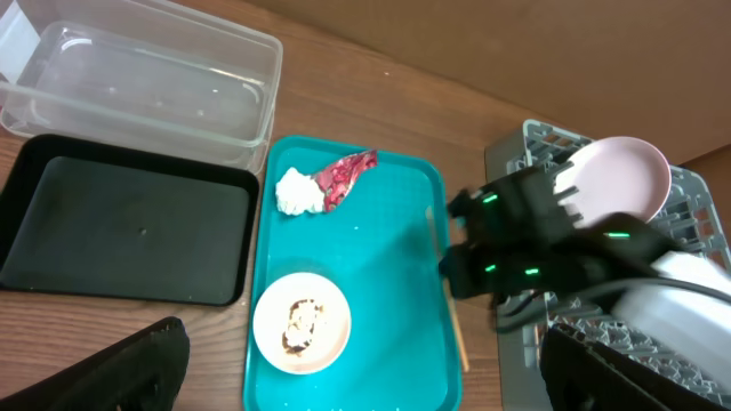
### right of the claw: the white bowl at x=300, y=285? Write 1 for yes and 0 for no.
0

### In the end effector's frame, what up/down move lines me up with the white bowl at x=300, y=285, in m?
down: 0.232

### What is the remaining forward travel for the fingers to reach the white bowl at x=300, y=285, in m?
0.317

